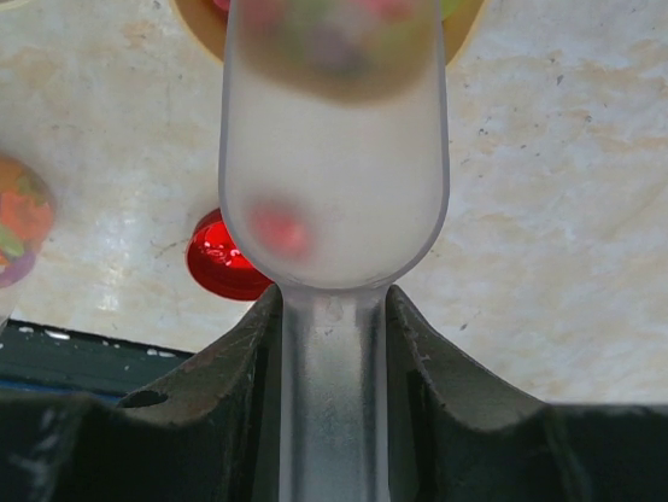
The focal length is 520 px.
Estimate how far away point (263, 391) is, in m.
0.08
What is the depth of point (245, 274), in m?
0.30
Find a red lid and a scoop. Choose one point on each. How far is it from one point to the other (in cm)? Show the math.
Red lid: pixel (222, 269), depth ≈ 29.2 cm
Scoop: pixel (332, 115), depth ≈ 11.7 cm
Difference across the image ≈ 8.6 cm
Depth difference = 29.2 - 11.7 = 17.5 cm
Straight-line distance = sqrt(difference across the image^2 + depth difference^2) = sqrt(8.6^2 + 17.5^2) = 19.5 cm
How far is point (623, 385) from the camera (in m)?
0.43
